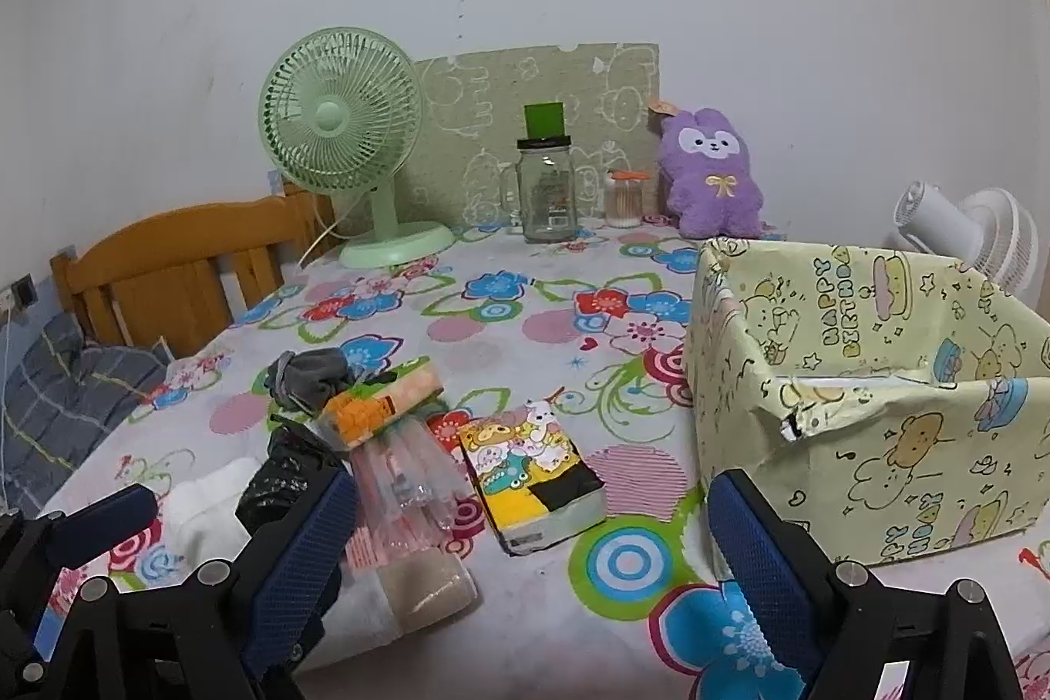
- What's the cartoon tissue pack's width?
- Roughly 51 millimetres.
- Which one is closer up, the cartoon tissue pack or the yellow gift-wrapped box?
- The yellow gift-wrapped box.
